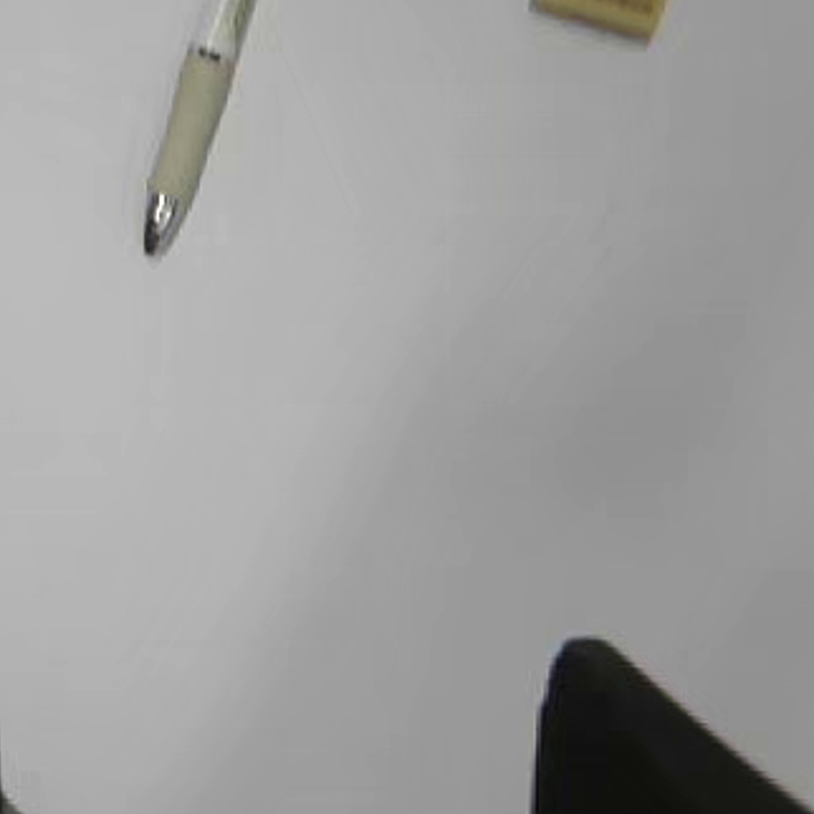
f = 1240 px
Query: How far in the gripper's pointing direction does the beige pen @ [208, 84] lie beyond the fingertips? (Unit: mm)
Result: 229 mm
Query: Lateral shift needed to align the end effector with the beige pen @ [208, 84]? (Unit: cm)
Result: left 1.3 cm
